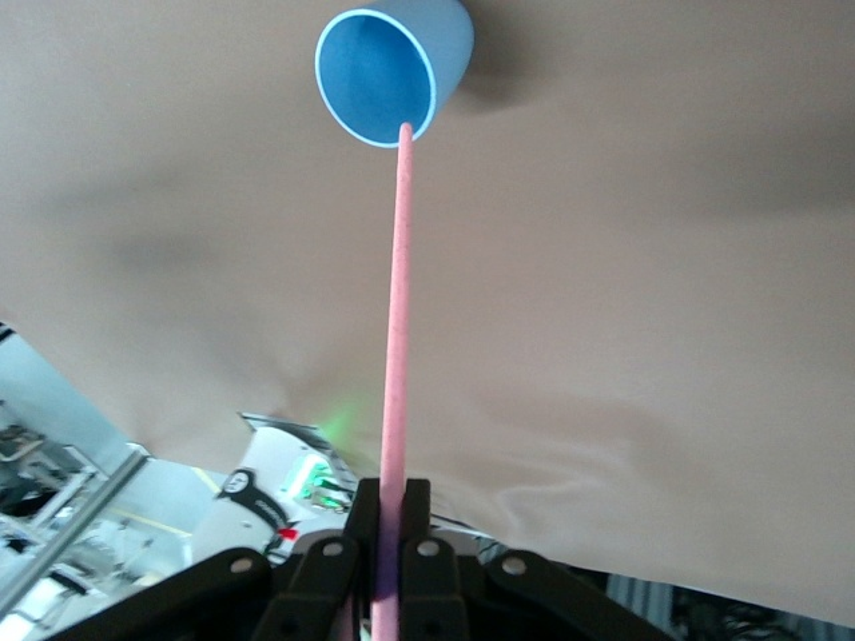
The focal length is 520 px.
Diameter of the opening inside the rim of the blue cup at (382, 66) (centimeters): 7.0
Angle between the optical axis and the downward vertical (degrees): 49
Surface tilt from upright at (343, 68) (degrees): 5
